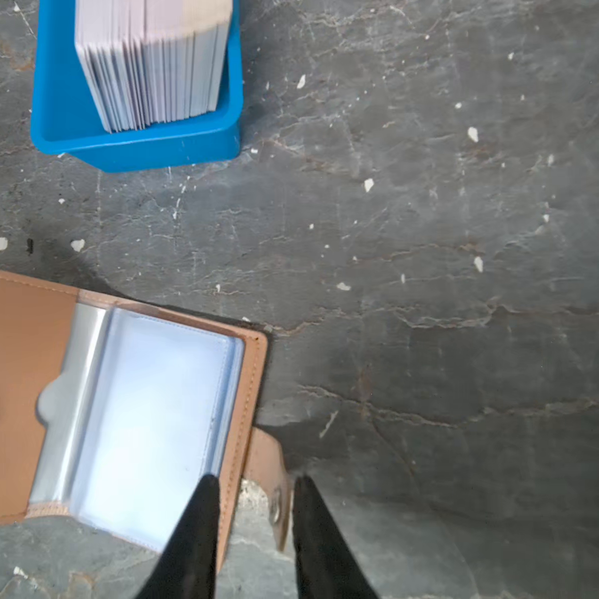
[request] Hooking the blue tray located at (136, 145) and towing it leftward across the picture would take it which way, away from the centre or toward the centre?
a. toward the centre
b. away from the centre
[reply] b.
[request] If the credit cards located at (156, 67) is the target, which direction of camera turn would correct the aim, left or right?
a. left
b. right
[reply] a.
